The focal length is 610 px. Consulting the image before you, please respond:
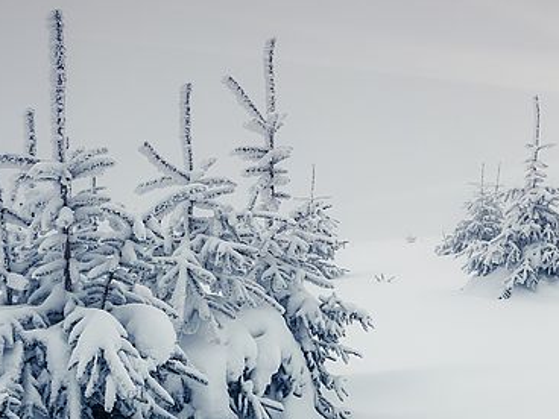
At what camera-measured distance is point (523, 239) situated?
22.5m

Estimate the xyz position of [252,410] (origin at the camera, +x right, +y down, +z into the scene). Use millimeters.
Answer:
(-419, 3524, 10497)

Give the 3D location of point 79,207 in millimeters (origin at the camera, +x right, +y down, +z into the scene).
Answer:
(-2255, 39, 7753)

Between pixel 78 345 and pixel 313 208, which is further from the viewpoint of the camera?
pixel 313 208

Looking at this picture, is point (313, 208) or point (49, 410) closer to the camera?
point (49, 410)

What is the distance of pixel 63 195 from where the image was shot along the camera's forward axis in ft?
25.0

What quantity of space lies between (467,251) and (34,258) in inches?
1006

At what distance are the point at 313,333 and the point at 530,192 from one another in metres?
14.2

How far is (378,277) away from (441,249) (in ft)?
17.7

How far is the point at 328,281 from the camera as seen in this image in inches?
456

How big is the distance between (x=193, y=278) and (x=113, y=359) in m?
2.75

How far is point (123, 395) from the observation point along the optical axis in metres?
6.73

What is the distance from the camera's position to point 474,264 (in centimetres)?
2390

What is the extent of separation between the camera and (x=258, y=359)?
9934mm

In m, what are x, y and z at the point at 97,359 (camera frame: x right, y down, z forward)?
(-1.91, 1.67, 6.95)

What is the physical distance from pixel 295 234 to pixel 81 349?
5254 mm

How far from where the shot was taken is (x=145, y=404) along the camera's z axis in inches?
293

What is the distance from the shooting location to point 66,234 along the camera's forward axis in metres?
7.64

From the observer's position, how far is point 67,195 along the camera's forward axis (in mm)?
7637

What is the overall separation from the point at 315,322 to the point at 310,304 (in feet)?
1.16
